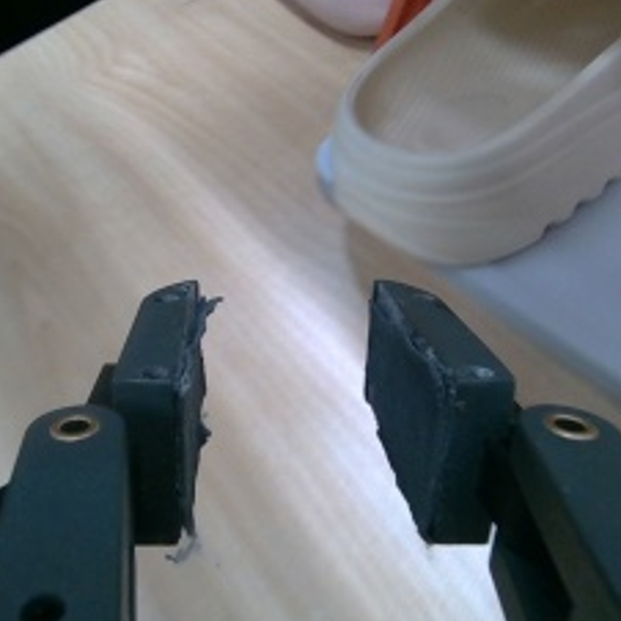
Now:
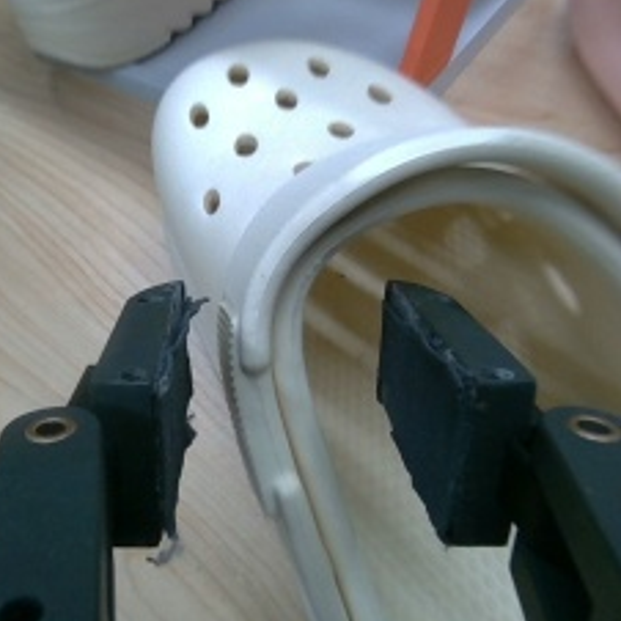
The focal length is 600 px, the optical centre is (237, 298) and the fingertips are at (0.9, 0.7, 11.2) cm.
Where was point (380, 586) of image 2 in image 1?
out of view
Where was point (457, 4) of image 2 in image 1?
out of view
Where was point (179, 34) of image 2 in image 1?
[556, 226]
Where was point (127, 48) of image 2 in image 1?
[488, 249]
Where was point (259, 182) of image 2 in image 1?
out of view
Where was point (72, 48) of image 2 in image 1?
[413, 238]
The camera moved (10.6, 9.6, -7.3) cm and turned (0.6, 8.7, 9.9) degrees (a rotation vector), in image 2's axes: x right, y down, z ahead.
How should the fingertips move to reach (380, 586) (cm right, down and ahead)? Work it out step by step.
Same point in image 1: out of view, so can't triangulate
Depth ≈ 16.0 cm
Right of the camera = (x − centre x) × depth / focal length = (380 − 237) × 16.0 / 600 = 3.8 cm
Down from the camera = (y − centre y) × depth / focal length = (586 − 298) × 16.0 / 600 = 7.7 cm
From the fingertips = (right, down, depth) − fingertips = (3.8, 7.7, 16.0) − (0.9, 0.7, 11.2) = (2.9, 7.0, 4.8) cm
Between the fingers? no
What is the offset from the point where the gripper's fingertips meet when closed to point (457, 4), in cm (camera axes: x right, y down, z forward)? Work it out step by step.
Same point in image 1: out of view, so can't triangulate
Depth ≈ 22.7 cm
Right of the camera ≈ 8.4 cm
Down from the camera ≈ -11.3 cm
From the fingertips = (right, down, depth) − fingertips = (8.4, -11.3, 22.7) − (0.9, 0.7, 11.2) = (7.5, -12.0, 11.5) cm
Between the fingers? no
